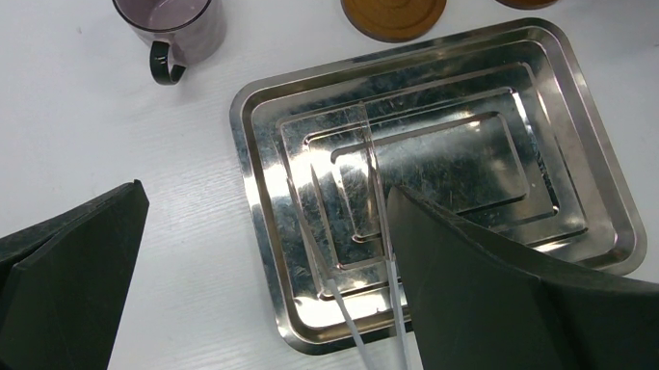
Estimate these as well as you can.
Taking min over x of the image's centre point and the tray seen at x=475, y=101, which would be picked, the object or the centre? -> The centre.
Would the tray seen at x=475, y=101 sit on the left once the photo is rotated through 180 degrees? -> Yes.
